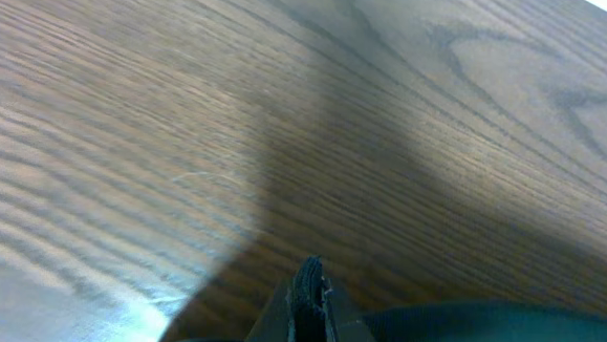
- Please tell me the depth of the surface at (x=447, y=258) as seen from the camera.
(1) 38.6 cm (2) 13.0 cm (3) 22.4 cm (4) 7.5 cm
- 3
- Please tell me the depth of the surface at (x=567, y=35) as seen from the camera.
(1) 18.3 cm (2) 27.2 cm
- 2
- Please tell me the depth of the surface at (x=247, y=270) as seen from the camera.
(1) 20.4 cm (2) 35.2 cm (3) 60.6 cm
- 1
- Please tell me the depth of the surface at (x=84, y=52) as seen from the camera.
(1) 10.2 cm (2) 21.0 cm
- 2
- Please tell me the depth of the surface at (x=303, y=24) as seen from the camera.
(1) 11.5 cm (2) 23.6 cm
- 2
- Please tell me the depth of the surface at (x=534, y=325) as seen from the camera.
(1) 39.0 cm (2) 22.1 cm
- 2
